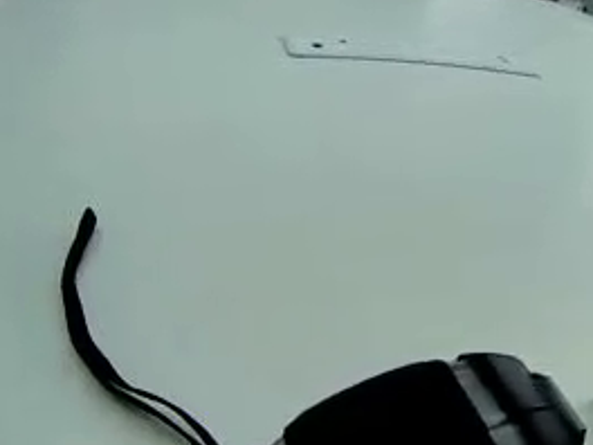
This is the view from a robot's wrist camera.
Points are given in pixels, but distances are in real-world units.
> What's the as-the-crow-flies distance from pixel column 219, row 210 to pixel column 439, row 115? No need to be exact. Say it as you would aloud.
twenty-one centimetres
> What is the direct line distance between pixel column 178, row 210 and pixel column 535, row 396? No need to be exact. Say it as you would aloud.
twenty centimetres
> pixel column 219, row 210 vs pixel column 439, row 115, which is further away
pixel column 439, row 115
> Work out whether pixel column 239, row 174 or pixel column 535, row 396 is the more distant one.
pixel column 239, row 174
